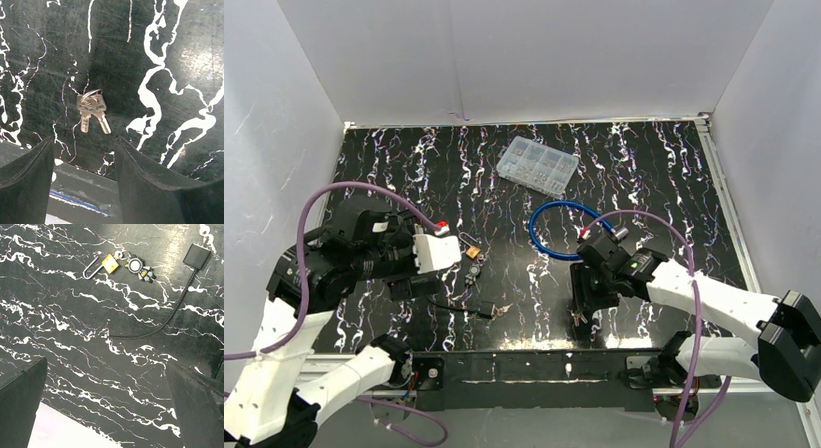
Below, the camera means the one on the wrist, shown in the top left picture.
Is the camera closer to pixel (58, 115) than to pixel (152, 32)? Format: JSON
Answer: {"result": false}
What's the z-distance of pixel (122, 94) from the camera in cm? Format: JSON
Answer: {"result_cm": 17.0}
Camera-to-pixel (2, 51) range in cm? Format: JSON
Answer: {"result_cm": 16.6}
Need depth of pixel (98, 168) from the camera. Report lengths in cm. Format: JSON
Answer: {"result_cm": 22.3}
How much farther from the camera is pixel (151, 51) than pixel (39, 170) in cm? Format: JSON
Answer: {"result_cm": 5.2}
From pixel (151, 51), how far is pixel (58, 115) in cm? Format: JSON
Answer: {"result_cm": 10.2}
